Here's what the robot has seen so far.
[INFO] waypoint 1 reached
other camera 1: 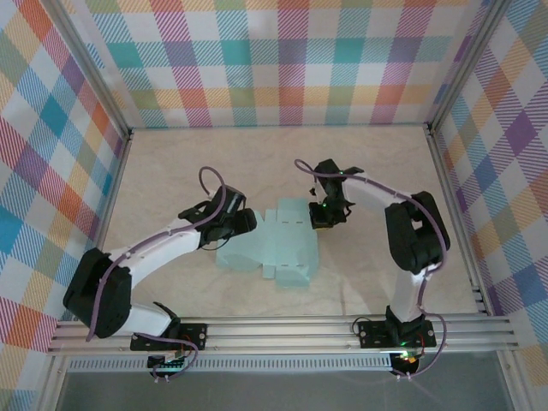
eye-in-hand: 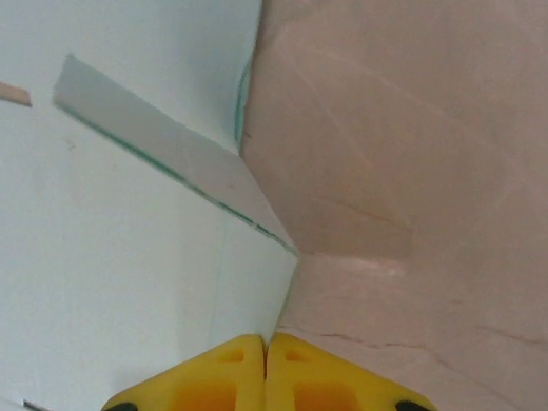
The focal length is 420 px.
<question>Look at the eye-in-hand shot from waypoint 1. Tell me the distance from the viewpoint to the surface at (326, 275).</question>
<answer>Approximately 114mm</answer>
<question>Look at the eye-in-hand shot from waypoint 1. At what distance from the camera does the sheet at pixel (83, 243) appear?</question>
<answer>Approximately 130mm</answer>
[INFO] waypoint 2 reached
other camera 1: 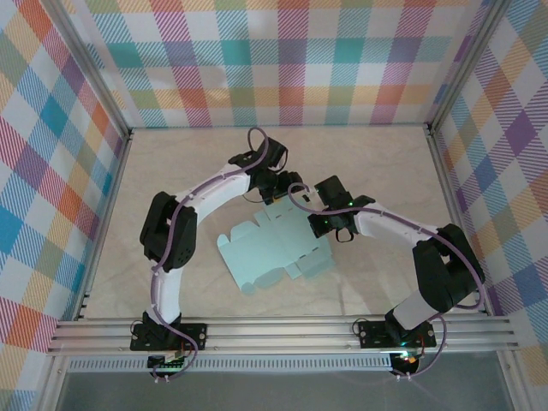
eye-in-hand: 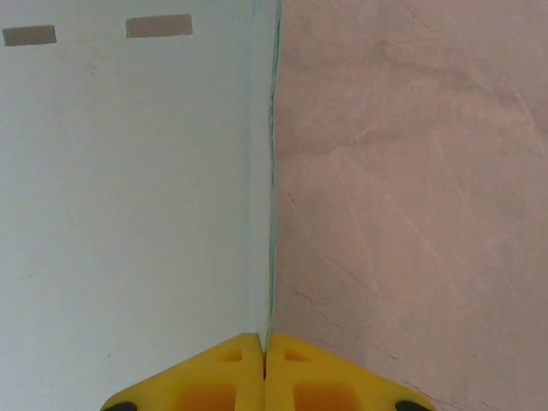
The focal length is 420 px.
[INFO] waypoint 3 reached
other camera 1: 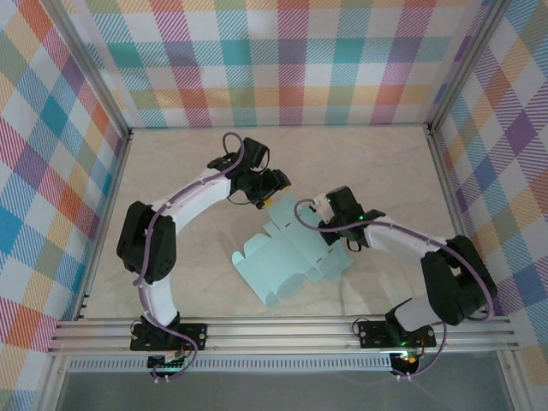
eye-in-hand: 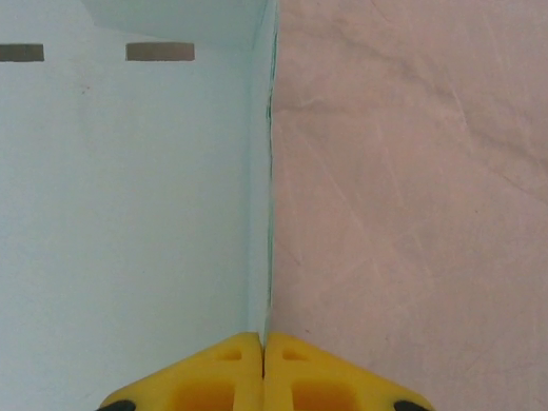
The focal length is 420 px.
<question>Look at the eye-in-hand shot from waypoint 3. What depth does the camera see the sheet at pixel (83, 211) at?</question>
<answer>Approximately 128mm</answer>
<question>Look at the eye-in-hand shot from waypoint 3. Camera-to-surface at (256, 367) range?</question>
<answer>Approximately 75mm</answer>
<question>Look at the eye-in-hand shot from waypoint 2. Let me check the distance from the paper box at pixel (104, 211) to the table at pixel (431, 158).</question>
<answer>Approximately 122mm</answer>
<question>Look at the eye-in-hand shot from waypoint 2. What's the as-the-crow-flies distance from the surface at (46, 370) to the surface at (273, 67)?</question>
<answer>Approximately 140mm</answer>
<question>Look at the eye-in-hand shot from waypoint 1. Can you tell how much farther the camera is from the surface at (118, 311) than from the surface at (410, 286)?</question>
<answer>Approximately 31mm</answer>
